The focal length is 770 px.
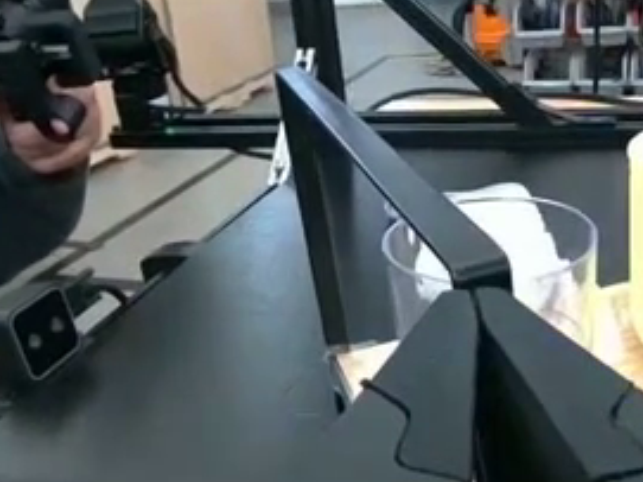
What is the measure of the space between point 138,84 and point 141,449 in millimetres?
560

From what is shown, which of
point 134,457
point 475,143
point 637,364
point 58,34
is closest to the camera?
point 637,364

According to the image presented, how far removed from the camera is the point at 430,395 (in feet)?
0.236

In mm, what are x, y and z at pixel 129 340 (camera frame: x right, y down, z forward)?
(-117, 60, 490)

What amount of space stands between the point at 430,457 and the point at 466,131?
0.695 metres

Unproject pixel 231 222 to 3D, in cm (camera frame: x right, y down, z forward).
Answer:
(-7.3, -1.7, 64.5)

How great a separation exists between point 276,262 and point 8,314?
18.7 centimetres

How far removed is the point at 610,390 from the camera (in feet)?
0.235

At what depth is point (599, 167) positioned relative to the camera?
631 millimetres

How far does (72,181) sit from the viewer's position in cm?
65.2

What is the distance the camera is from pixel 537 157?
0.676 m

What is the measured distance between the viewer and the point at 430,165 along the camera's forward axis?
69.7 centimetres

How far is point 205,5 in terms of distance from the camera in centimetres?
363.7

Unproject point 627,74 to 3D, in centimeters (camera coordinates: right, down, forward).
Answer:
(81.4, -44.1, 194.9)

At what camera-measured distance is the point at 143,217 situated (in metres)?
2.907

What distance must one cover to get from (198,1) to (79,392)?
341.7cm

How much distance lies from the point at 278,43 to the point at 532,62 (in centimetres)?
211.1

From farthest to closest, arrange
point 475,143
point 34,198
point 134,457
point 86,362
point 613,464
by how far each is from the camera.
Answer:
point 475,143
point 34,198
point 86,362
point 134,457
point 613,464

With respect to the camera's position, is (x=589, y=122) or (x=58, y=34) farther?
(x=589, y=122)

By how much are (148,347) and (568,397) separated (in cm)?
42.9

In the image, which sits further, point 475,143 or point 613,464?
point 475,143

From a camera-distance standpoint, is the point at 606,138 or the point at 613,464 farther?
the point at 606,138

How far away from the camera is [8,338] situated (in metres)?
0.436
